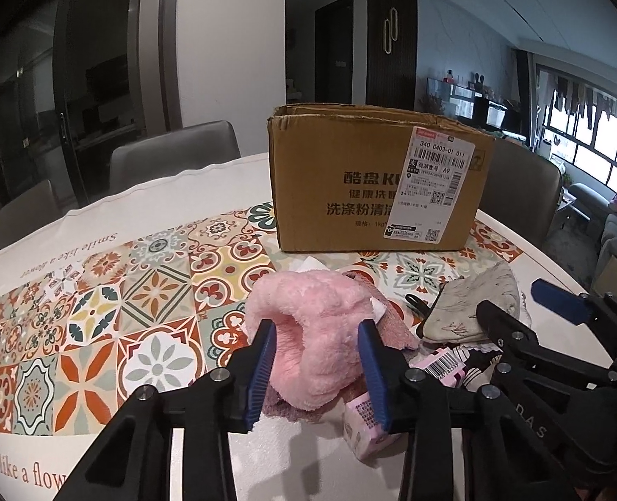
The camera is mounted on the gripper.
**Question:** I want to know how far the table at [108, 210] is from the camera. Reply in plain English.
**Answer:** It's about 17.3 inches away.

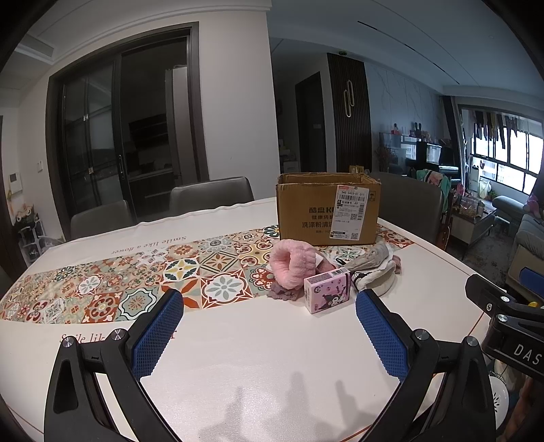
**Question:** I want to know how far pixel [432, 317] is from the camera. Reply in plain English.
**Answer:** It's about 9.3 inches away.

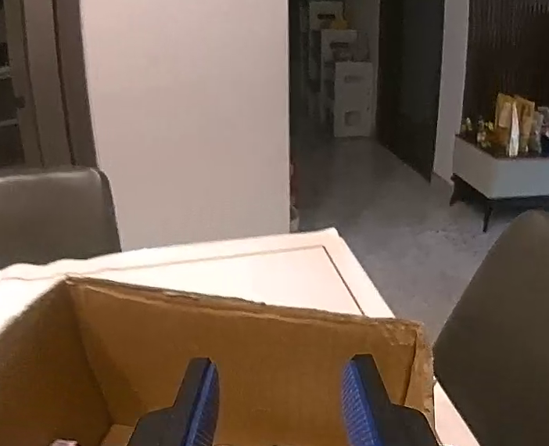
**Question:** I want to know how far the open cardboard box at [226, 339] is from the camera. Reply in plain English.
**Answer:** It's about 11.0 inches away.

